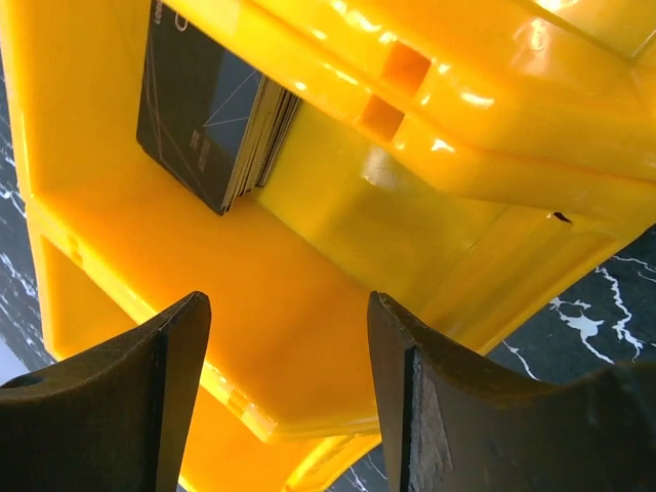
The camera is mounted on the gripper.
Verify: point [645, 274] has smaller depth from the camera than point [521, 195]. Return a boolean.
False
Verify: point [230, 466] has smaller depth from the camera than point [654, 215]. Return a boolean.
False
Verify: point [378, 110] has smaller depth from the camera than point [50, 121]. Return a boolean.
True
Looking at this photo, what's the depth of point [97, 81], in centimetres? Just the number.
16.0
Determine the distance from point [97, 81] to point [50, 121]. In centimetres, please. Just the number.
2.2
So how far is point [230, 466] from point [521, 195], in centimetres? Just the number.
21.3
